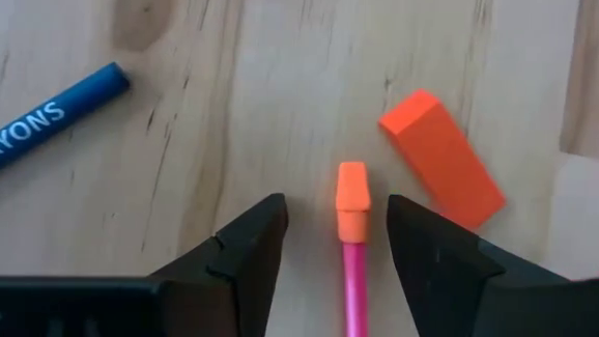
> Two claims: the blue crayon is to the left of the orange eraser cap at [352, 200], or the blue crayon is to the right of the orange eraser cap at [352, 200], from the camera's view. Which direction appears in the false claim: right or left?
Right
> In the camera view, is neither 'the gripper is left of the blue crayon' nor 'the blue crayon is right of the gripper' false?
No
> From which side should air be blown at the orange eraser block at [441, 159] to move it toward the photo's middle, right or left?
Right
